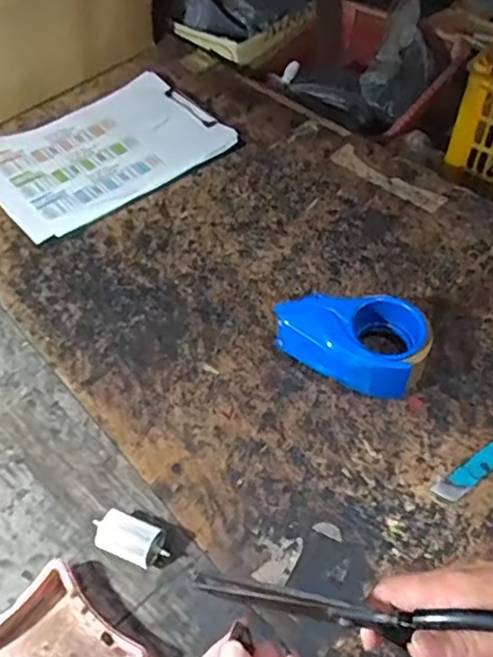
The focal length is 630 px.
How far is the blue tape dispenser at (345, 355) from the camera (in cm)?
68.5
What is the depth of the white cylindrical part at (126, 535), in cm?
56.6
